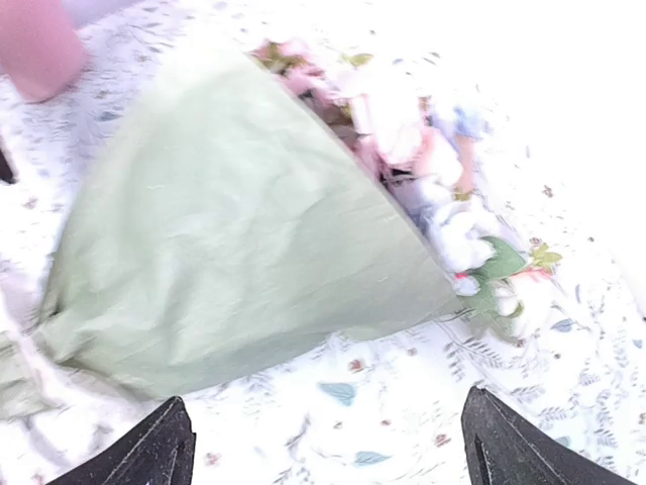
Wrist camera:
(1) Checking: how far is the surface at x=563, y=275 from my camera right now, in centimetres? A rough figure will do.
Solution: 30
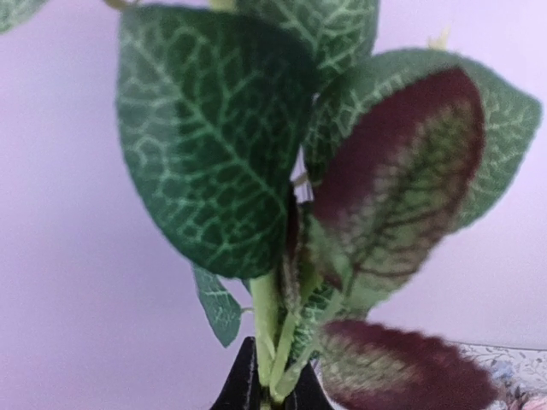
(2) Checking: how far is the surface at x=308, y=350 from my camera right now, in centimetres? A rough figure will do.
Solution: 7
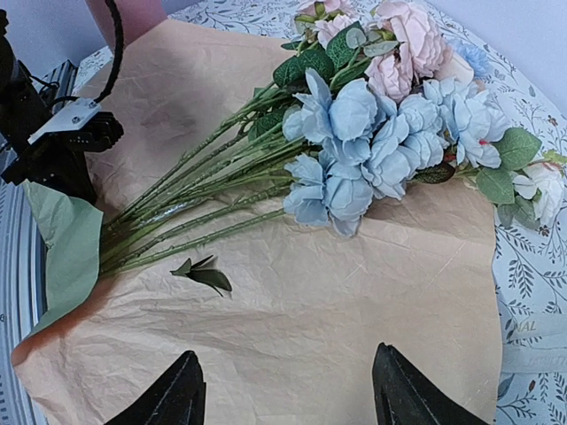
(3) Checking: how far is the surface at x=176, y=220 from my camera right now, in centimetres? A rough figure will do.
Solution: 28
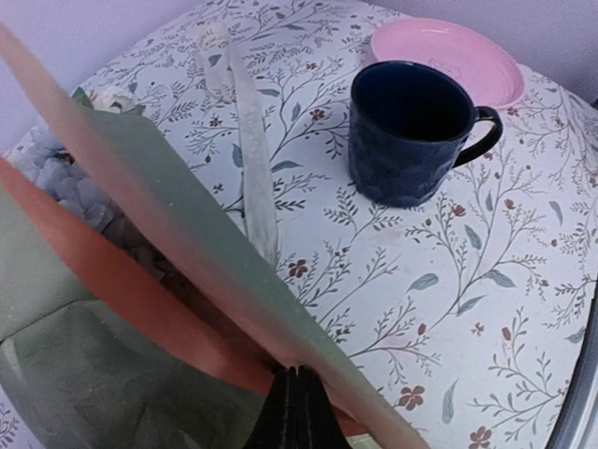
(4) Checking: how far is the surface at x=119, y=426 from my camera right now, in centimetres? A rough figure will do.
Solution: 12
